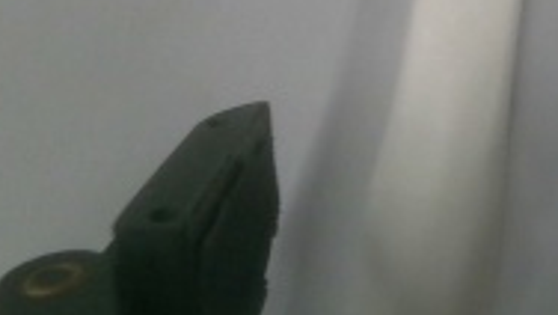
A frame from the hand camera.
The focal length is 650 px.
Prompt: From the camera, how far is the spot at (333, 307)?
Response: About 0.129 m.

Prompt: Which one is closer to the lens, the spot at (458, 49) or the spot at (316, 102), in this image?
Response: That's the spot at (458, 49).

Prompt: What is the true 3D distance from the spot at (458, 49) to the spot at (289, 167)?
Response: Close to 0.044 m.

Prompt: Guess how far the spot at (322, 185) is from the lens.
Response: Somewhere near 0.131 m.

